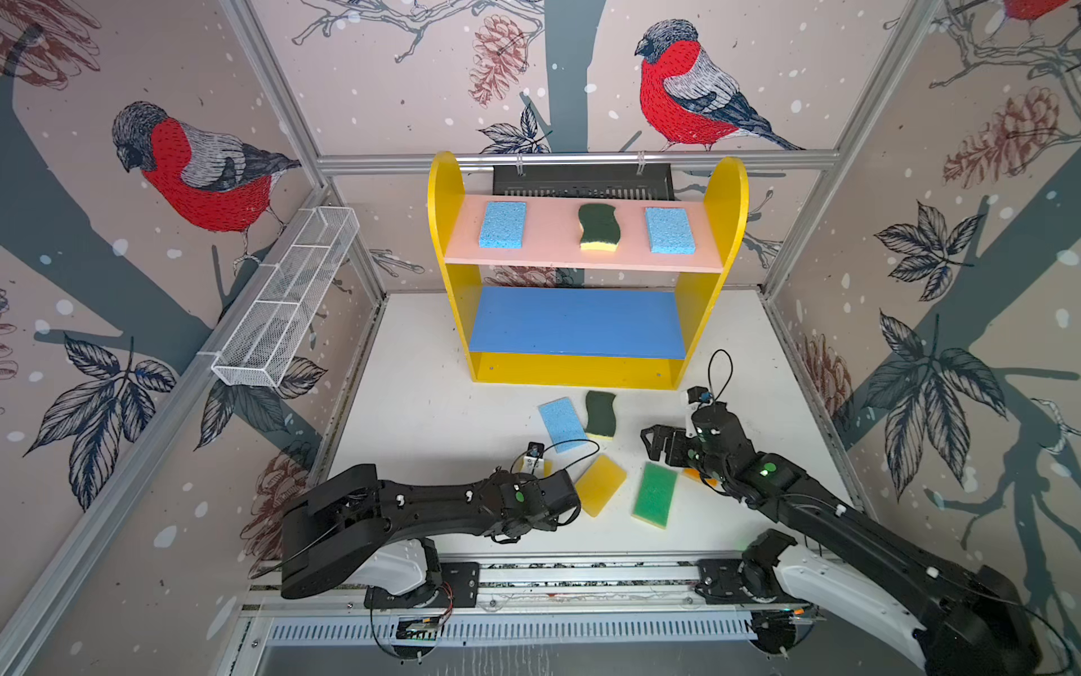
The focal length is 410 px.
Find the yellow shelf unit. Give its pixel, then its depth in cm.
(599, 335), 96.1 cm
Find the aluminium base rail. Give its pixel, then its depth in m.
(491, 582), 0.762 m
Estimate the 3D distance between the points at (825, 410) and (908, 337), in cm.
32.4
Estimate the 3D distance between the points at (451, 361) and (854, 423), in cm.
97.0
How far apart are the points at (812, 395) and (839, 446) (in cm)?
13.9
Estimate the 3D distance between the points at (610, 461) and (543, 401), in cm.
20.8
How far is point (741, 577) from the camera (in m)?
0.738
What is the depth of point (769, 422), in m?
0.958
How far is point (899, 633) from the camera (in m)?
0.473
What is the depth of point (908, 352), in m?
0.766
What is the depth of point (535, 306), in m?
0.992
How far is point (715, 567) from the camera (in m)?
0.757
